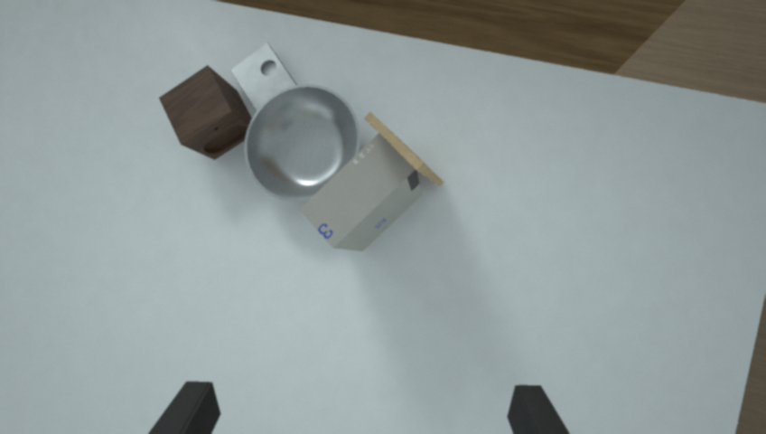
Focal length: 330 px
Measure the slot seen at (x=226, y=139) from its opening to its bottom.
0.7 centimetres
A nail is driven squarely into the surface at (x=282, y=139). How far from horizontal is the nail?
59 degrees
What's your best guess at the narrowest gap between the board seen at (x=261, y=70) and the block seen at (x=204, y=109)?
1.0 centimetres
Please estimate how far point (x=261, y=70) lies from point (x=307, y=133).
9.5 centimetres
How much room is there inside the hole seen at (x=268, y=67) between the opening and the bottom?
0.6 centimetres
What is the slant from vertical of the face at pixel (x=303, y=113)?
51 degrees
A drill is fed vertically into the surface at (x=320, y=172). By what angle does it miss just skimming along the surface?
90 degrees
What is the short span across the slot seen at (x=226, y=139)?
2.7 centimetres
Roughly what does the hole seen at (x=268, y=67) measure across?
2.0 centimetres
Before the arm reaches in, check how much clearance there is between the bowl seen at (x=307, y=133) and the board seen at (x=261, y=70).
1.2 centimetres
